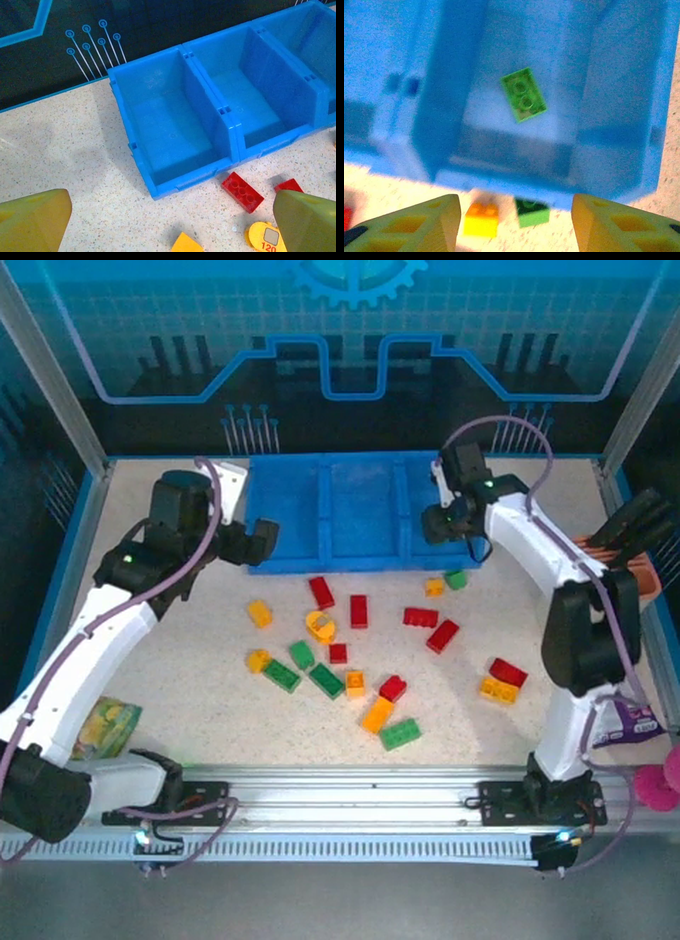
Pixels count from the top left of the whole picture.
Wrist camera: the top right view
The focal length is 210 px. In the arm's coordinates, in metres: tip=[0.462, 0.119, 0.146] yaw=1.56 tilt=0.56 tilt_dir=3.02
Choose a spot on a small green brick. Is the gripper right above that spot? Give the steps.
Small green brick: pixel (531, 213)
Spot straight below the gripper: (509, 179)
Offset right in the picture ≈ 0.021 m
Offset up in the picture ≈ -0.034 m
Picture right, in the arm's axes = (cos(yaw), sin(yaw)) = (cos(1.56), sin(1.56)) = (0.011, 1.000)
Picture up, in the arm's axes = (-sin(yaw), cos(yaw)) = (-1.000, 0.011)
Move = offset right × picture right + offset up × picture up = 0.021 × (0.011, 1.000) + (-0.034) × (-1.000, 0.011) = (0.034, 0.021) m
Goal = tip + move = (0.462, 0.119) + (0.034, 0.021) = (0.496, 0.140) m
Length of the move = √(0.034² + 0.021²) = 0.040 m
Lined up (within 0.02 m)? 0.040 ≥ 0.02, so no
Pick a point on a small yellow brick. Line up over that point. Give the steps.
Small yellow brick: pixel (481, 219)
Spot straight below the gripper: (509, 179)
Offset right in the picture ≈ -0.025 m
Offset up in the picture ≈ -0.039 m
Picture right, in the arm's axes = (cos(yaw), sin(yaw)) = (cos(1.56), sin(1.56)) = (0.011, 1.000)
Picture up, in the arm's axes = (-sin(yaw), cos(yaw)) = (-1.000, 0.011)
Move = offset right × picture right + offset up × picture up = -0.025 × (0.011, 1.000) + (-0.039) × (-1.000, 0.011) = (0.039, -0.025) m
Goal = tip + move = (0.462, 0.119) + (0.039, -0.025) = (0.501, 0.094) m
Length of the move = √(0.039² + (-0.025)²) = 0.046 m
Already lined up (within 0.02 m)? 0.046 ≥ 0.02, so no
